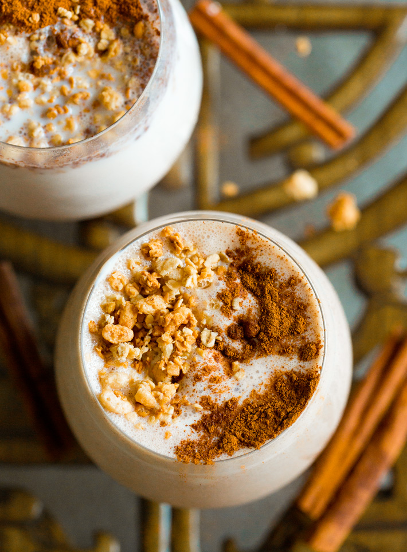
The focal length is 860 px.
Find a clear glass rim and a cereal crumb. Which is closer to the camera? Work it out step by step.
Clear glass rim: at (191, 219), depth ≈ 25.7 cm
Cereal crumb: at (344, 212), depth ≈ 33.9 cm
Comparison: 25.7 < 33.9
Answer: clear glass rim
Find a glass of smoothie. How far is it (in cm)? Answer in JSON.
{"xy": [204, 360], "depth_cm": 24.5}
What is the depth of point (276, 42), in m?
0.349
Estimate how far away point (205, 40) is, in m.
0.343
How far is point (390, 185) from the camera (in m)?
0.344
